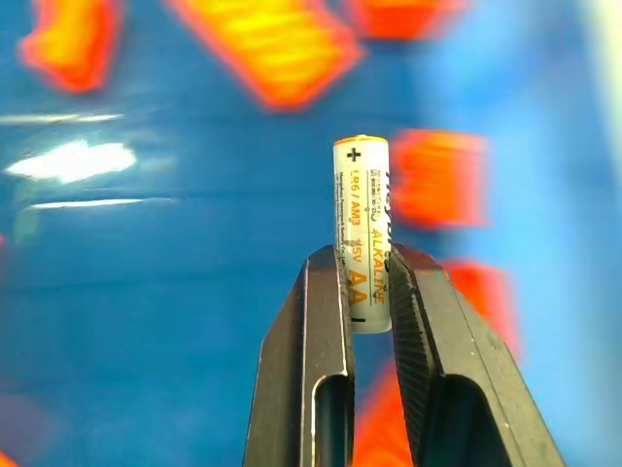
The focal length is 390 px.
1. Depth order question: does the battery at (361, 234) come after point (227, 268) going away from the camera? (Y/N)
N.
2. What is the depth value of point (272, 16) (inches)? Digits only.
5.4
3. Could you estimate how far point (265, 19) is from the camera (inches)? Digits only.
5.4
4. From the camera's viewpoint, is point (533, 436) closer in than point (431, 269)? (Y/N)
Y.
